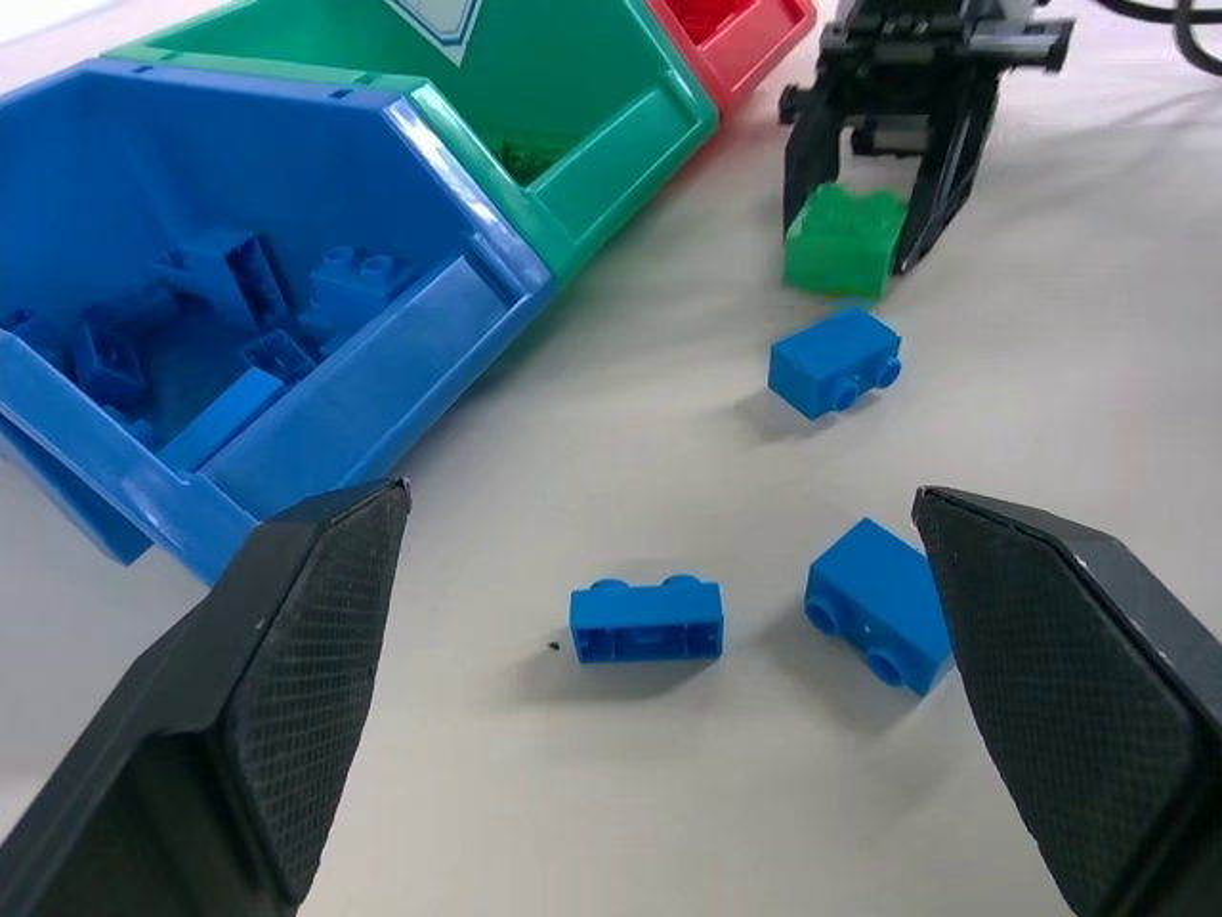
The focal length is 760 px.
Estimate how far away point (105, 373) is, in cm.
23.2
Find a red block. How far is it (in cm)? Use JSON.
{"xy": [732, 39], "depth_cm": 30.9}
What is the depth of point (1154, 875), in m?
0.061
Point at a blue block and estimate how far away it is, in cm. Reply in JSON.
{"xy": [621, 621], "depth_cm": 15.9}
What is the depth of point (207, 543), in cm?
15.3
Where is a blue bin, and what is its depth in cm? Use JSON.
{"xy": [260, 281], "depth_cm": 25.8}
